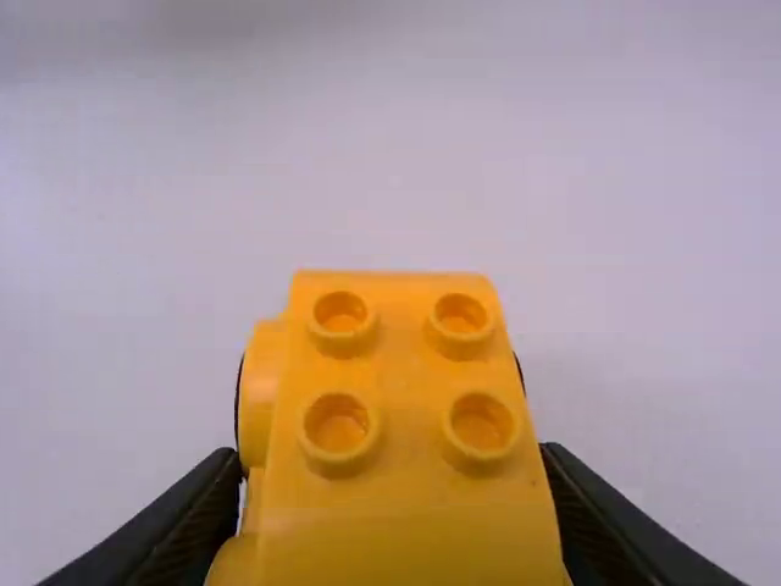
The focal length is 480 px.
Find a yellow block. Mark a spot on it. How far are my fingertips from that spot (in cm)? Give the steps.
Where the fingertips would meet: pixel (395, 474), depth ≈ 9.5 cm
Yellow block: pixel (388, 451), depth ≈ 6.4 cm
Forward = object depth - fingertip depth = 6.4 - 9.5 = -3.1 cm
Right of the fingertips ≈ -0.1 cm
Down from the fingertips ≈ -1.4 cm
Total distance = sqrt(forward^2 + right^2 + down^2) = sqrt((-3.1)^2 + (-0.1)^2 + (-1.4)^2) = 3.4 cm
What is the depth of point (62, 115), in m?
0.24
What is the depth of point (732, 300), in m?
0.17
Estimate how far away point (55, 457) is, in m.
0.14
